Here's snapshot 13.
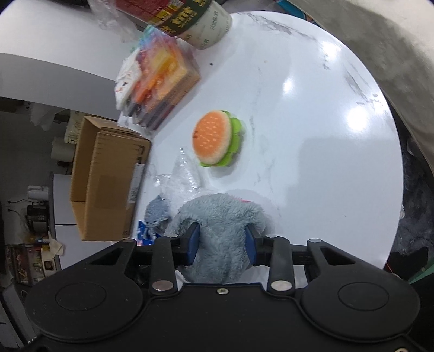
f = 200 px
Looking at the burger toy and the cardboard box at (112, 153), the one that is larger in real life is the cardboard box.
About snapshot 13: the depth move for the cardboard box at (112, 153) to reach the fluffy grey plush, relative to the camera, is closer
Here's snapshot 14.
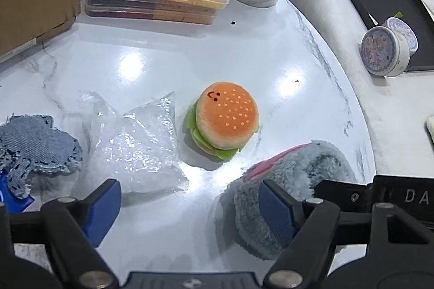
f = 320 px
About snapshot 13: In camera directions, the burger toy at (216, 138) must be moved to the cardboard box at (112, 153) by 0.162 m left, 0.001 m down and 0.073 m forward.
